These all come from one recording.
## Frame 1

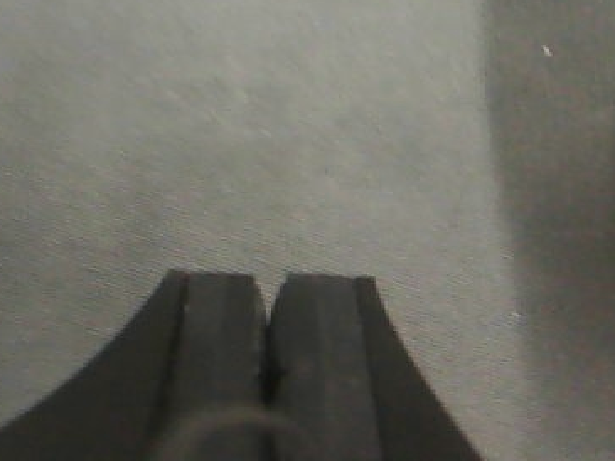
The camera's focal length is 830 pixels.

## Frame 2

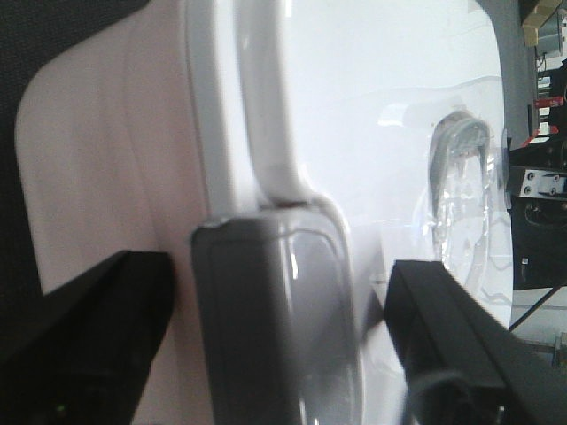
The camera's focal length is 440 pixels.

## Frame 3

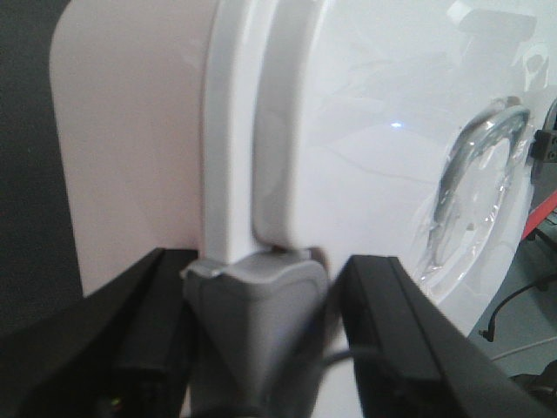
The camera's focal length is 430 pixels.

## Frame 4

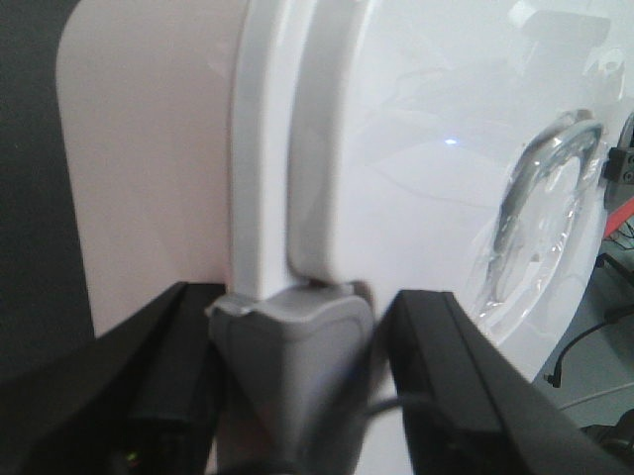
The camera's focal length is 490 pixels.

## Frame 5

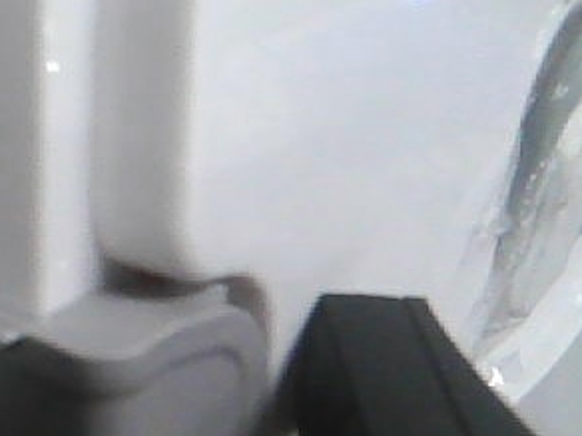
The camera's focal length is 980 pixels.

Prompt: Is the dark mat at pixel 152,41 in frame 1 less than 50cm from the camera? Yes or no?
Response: Yes.

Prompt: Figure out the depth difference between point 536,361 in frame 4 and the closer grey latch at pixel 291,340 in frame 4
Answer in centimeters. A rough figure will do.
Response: 26cm.

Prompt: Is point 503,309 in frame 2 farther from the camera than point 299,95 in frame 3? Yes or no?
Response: Yes.

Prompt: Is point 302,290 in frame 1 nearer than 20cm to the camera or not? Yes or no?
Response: Yes.

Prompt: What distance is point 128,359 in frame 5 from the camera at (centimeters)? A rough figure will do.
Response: 9cm.

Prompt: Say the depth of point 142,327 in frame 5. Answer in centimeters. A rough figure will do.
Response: 9cm.

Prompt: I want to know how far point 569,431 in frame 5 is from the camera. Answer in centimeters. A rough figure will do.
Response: 38cm.

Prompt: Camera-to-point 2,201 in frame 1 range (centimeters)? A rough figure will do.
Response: 30cm.

